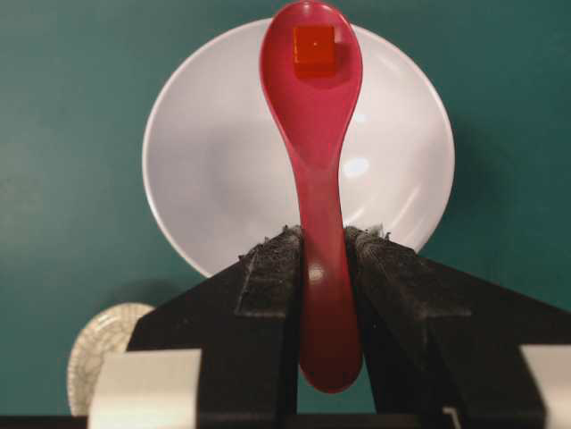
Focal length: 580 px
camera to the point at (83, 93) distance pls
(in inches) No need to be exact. 14in.
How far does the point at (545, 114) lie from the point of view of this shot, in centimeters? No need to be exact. 36cm.
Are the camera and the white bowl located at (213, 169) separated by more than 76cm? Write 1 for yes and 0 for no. 0
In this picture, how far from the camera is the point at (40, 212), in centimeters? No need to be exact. 35cm.
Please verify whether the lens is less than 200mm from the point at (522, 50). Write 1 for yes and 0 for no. 0
